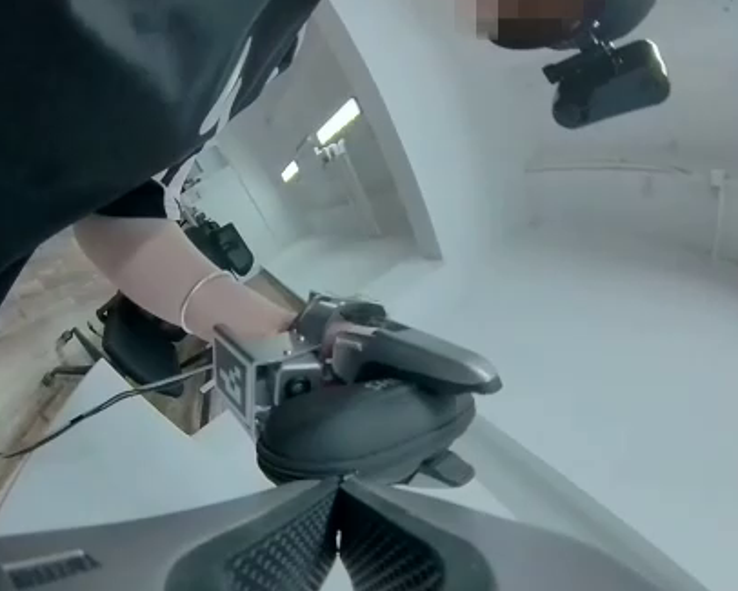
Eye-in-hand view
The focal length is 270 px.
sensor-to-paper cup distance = Paper cup not visible
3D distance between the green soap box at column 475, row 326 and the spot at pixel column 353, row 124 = Not in the image
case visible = Yes
